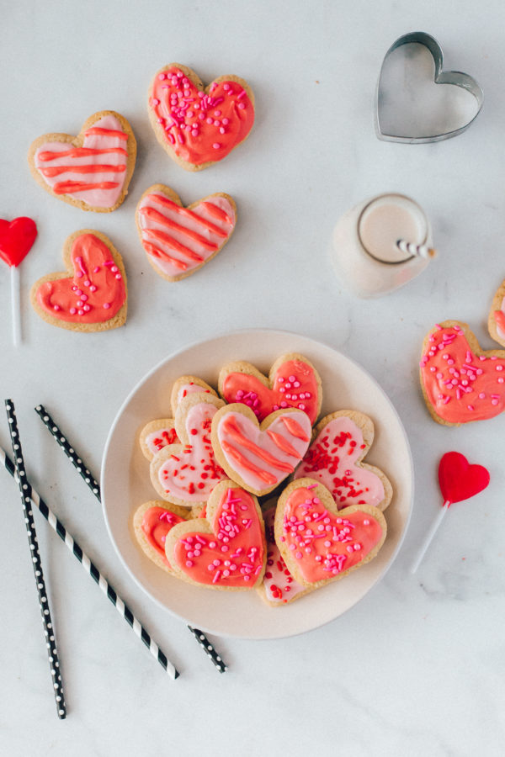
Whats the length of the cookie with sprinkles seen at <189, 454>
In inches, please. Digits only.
2.6

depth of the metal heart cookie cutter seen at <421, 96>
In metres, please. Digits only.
0.597

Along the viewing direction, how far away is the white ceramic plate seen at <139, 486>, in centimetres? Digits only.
58.0

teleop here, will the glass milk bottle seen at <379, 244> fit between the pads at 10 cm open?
Yes.

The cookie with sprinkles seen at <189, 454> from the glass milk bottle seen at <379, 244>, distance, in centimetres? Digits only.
16.5

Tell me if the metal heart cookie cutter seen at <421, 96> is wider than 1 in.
Yes.

